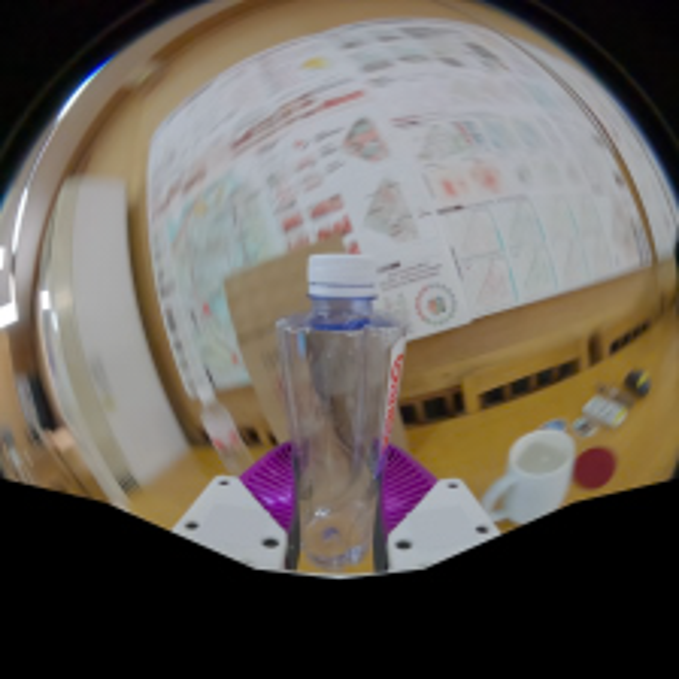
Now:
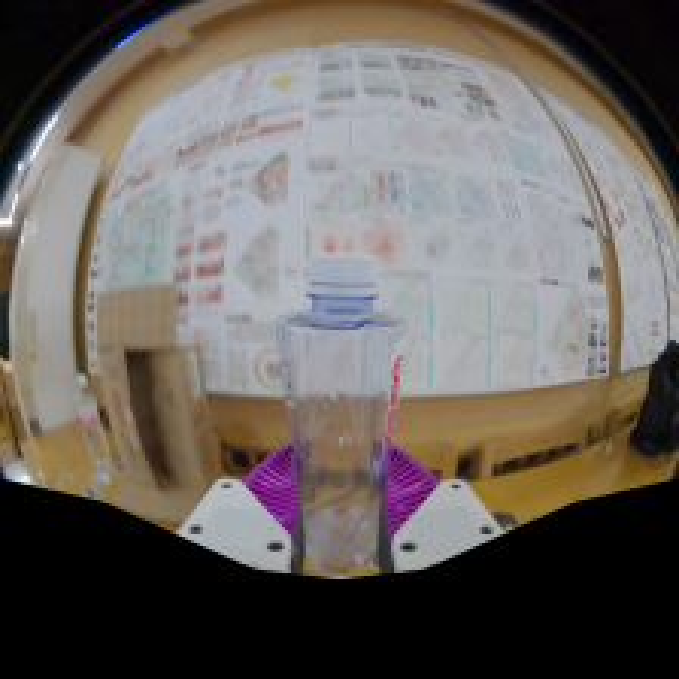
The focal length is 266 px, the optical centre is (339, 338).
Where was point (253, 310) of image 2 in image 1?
[399, 256]
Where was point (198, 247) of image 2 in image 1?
[310, 215]
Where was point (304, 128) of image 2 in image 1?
[367, 96]
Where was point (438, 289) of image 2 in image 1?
[537, 207]
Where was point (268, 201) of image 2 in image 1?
[372, 158]
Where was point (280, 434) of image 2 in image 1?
[449, 371]
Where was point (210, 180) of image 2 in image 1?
[292, 154]
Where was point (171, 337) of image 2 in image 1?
hidden
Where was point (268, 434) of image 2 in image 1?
[435, 376]
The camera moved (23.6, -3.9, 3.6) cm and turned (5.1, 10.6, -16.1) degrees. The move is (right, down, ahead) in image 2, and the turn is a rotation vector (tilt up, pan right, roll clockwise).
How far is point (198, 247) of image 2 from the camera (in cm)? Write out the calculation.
Same point in image 1: (310, 215)
Lens distortion: too large to triangulate
Depth ≈ 53.4 cm
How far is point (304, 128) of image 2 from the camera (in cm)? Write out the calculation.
Same point in image 1: (367, 96)
Lens distortion: too large to triangulate
Depth ≈ 49.1 cm
